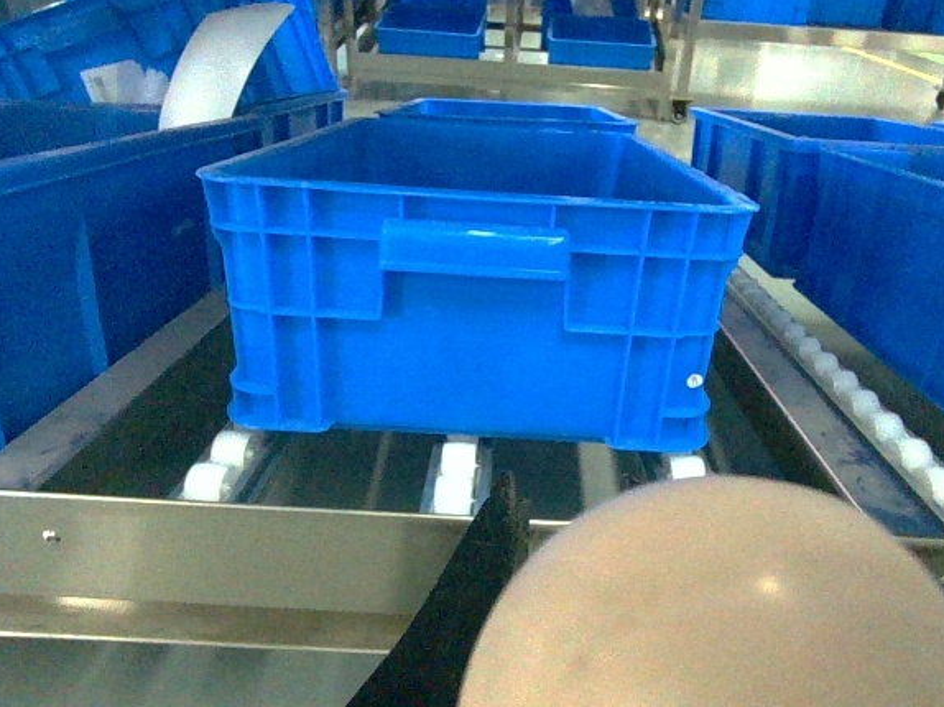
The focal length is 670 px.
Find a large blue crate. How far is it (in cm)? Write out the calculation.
Location: (451, 278)
Edges: (225, 267), (723, 295)
Size in the image = √((723 − 225)² + (295 − 267)²) = 499 px
True size ≈ 29.1 cm
Distance = focal length × true size / size in the image = 670 × 29.1 / 499 = 39.1 cm
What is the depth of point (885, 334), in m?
0.621
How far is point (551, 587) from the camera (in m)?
0.078
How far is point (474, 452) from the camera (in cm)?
45.4
